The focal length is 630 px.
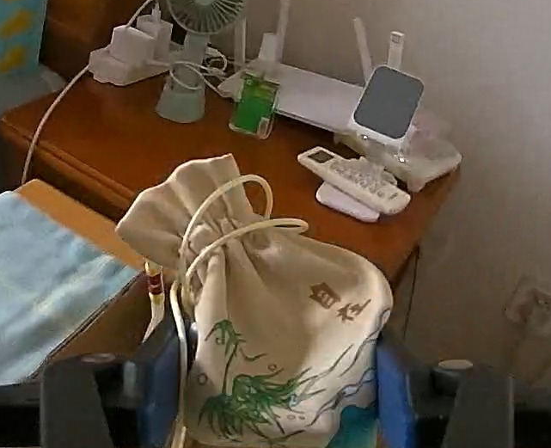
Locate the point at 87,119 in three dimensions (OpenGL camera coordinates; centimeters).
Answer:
(-22.7, 12.4, -74.6)

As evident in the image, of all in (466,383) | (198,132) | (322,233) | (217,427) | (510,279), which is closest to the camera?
(466,383)

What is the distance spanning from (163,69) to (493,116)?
1.537 ft

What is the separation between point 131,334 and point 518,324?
2.500ft

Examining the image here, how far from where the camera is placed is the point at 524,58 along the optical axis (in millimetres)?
796

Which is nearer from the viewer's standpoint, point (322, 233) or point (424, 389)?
point (424, 389)

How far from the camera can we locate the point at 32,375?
1.200 ft

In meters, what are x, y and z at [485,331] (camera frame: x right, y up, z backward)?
(0.339, -0.177, -0.996)

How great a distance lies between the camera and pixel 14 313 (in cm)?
40.6

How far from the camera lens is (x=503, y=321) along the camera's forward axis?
3.192 ft

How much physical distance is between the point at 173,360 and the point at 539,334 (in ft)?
3.116

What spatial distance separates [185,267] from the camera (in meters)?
0.140

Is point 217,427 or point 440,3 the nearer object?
point 217,427

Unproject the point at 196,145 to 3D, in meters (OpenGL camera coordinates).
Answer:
(-0.094, 0.092, -0.753)

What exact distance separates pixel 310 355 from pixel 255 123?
0.674 m

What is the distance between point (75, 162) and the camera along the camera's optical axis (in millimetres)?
674

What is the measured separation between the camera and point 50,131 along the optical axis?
0.710 meters

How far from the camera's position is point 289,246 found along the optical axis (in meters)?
0.143

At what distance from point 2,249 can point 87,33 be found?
48.6 cm

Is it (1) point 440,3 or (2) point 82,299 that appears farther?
(1) point 440,3

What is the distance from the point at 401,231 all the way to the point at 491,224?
0.271 metres

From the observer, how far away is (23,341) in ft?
1.278

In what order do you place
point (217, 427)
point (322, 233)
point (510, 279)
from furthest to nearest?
point (510, 279), point (322, 233), point (217, 427)
